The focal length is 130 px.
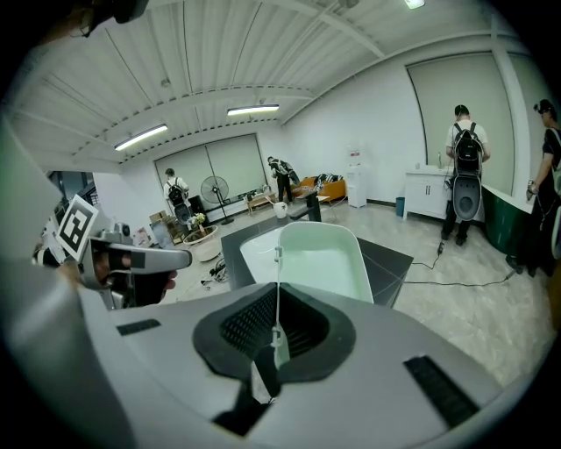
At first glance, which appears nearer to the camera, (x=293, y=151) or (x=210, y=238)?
(x=210, y=238)

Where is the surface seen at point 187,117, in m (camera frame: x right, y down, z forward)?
(-2.135, -2.364, 2.194)

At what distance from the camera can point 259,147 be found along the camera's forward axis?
4.259 metres

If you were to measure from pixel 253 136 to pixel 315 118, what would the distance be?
2216mm

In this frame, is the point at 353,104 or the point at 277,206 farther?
the point at 353,104

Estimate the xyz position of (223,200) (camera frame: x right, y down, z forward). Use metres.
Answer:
(-1.810, -0.621, 3.979)

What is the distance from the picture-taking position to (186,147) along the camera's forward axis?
129.32 inches

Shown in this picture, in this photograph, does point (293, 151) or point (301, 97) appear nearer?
point (301, 97)

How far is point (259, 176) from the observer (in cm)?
458.5

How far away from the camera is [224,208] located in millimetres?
4122

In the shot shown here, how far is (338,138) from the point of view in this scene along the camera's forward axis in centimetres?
271.5

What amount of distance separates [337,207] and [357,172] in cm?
90.1

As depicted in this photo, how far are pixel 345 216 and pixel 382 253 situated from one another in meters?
2.271

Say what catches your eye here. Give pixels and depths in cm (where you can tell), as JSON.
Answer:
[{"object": "backpack", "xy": [465, 167]}, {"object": "tray", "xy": [319, 260]}, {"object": "standing fan", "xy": [213, 188], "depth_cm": 361.6}]

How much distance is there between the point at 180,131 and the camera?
2.717 meters

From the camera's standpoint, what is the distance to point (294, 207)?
3.728 m

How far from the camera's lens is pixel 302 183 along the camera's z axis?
422.5 centimetres

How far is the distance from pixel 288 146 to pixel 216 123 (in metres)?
2.541
